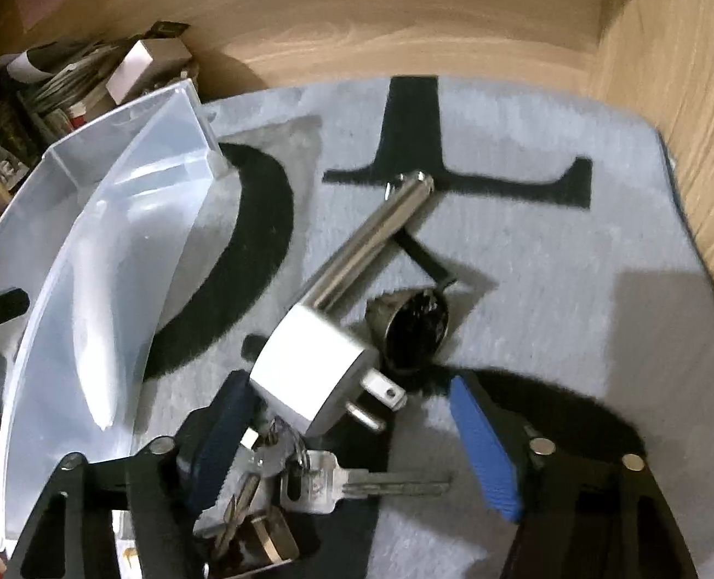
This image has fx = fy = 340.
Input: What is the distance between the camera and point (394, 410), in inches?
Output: approximately 4.7in
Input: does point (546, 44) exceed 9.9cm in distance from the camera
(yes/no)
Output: yes
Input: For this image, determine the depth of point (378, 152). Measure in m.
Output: approximately 0.205m
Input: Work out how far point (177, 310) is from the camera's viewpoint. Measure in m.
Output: approximately 0.160m
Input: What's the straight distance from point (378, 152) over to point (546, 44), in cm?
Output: approximately 23.6cm
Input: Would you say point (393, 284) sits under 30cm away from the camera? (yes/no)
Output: yes
